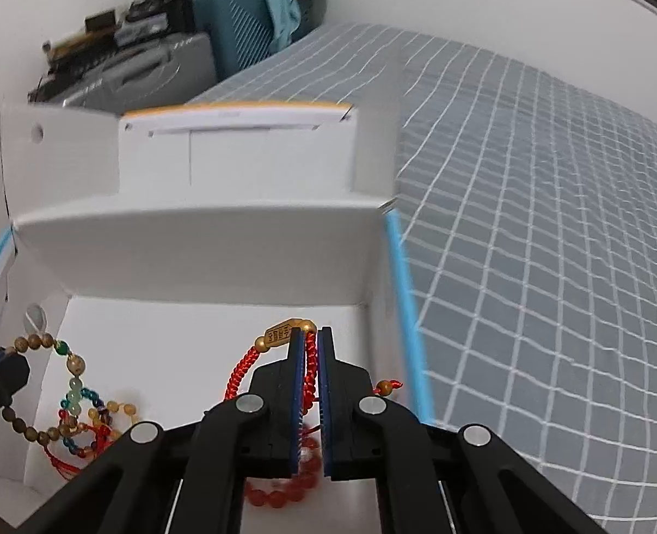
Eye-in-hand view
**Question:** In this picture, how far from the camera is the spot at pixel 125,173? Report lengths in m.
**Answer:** 0.402 m

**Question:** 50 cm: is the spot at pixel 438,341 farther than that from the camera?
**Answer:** No

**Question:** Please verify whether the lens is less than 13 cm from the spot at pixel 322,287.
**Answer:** No

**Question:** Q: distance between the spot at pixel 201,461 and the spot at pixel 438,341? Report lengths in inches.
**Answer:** 9.9 in

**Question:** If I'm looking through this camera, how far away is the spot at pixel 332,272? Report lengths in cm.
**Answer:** 26.3 cm

